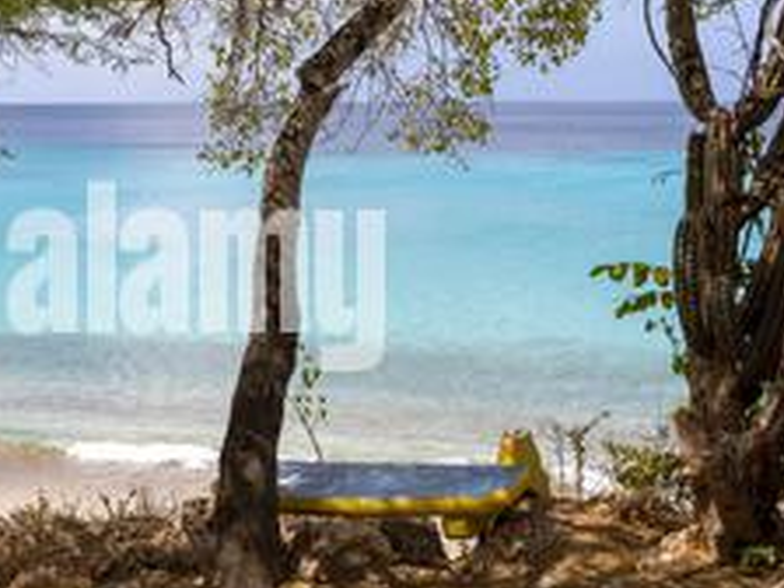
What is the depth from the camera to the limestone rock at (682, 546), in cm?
550.0
